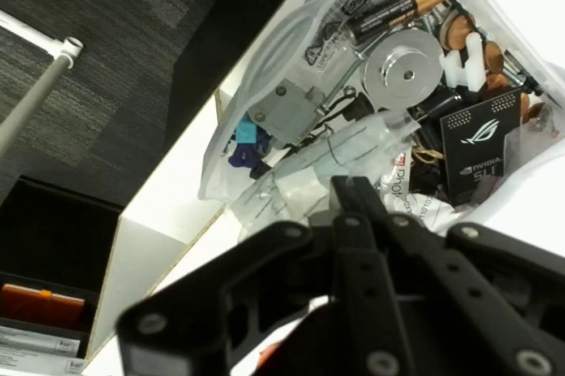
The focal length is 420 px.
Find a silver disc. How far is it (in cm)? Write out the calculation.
Position in the image: (401, 69)
Endpoints: (365, 90), (441, 48)
Span in pixels = sqrt((441 - 365)**2 + (90 - 48)**2) = 87 px
Physical span ~ 4.5 cm
Distance from the camera = focal length * physical span / span in pixels = 420 * 4.5 / 87 = 21.7 cm
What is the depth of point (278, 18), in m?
0.611
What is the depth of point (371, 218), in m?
0.136
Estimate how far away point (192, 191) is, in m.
0.748
